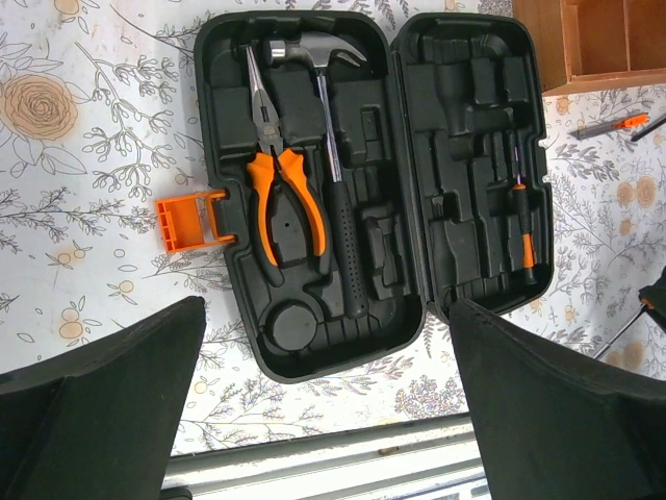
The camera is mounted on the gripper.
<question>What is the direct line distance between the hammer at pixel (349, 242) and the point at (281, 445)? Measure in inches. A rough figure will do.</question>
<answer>7 inches</answer>
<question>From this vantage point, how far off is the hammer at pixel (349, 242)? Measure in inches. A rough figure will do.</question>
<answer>12 inches</answer>
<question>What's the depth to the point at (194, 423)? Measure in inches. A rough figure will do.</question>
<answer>11 inches</answer>
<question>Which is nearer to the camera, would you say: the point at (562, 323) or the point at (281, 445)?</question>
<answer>The point at (281, 445)</answer>
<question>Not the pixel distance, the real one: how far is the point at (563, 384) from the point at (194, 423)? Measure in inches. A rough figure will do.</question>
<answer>11 inches</answer>
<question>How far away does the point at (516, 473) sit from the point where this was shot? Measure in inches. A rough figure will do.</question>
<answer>4 inches</answer>
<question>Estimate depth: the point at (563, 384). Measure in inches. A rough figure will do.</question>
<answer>3 inches</answer>
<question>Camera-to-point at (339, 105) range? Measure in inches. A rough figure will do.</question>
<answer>11 inches</answer>
